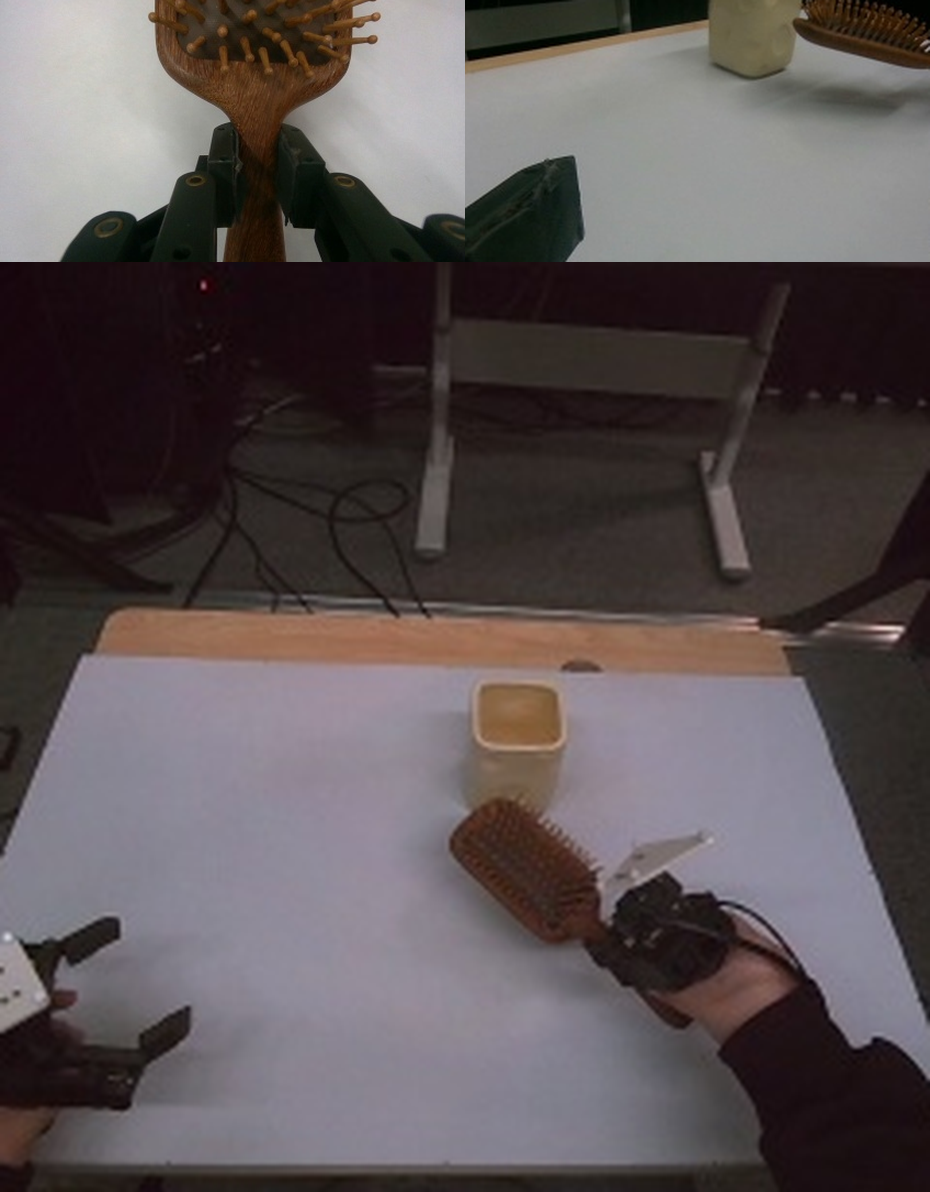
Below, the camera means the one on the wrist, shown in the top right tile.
Less than 18 cm between the lens and the cream cup at (754, 14)? (Y/N) N.
From the camera's point of view, is the spot at pixel (564, 108) or the spot at pixel (902, 249) farther away? Tell me briefly. Probably the spot at pixel (564, 108).
Tell me how much more distant the spot at pixel (541, 159) is than the spot at pixel (871, 223). Tell me briefly. The gap is 5.1 cm.
Estimate, in the real 3D scene, the distance from the hairbrush at (870, 30) to the spot at pixel (902, 249). Tell me briefly. 20.8 cm
Range to the hairbrush at (870, 30)? Tell me briefly. It's roughly 32.3 cm from the lens.
I'd like the distance from the camera to the spot at pixel (886, 137). Tell me briefly. Close to 30.6 cm.
